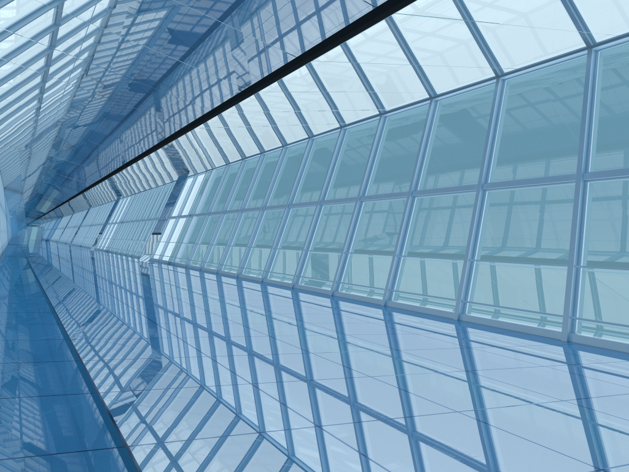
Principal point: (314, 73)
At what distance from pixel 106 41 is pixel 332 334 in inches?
228

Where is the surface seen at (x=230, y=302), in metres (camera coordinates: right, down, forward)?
(-1.44, 3.90, 8.87)

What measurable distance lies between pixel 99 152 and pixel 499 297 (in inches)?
1698

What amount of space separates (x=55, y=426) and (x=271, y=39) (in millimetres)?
5196

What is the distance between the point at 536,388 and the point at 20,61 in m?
10.8

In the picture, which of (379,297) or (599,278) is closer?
(379,297)

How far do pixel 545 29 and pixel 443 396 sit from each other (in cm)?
532

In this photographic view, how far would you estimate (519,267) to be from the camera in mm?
50457

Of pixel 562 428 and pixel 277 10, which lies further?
pixel 277 10

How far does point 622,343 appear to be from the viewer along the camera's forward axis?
6.25 m

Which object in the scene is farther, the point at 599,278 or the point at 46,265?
the point at 599,278

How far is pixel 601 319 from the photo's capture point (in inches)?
2021

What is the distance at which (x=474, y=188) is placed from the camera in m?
9.64

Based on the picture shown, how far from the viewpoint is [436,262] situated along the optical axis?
45713 mm

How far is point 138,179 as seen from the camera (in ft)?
87.5

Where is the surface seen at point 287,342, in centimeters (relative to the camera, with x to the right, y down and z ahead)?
(-28, 277, 536)

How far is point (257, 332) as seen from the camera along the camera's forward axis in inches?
231

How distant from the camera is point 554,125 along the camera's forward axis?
56786 mm

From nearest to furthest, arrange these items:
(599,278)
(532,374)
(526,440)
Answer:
1. (526,440)
2. (532,374)
3. (599,278)

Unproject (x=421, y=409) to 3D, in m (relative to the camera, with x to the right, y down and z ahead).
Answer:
(0.67, 2.11, 3.28)

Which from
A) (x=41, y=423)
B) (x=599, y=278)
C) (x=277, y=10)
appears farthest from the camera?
(x=599, y=278)

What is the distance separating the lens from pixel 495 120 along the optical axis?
10.1 metres

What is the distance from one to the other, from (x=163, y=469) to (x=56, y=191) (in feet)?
125
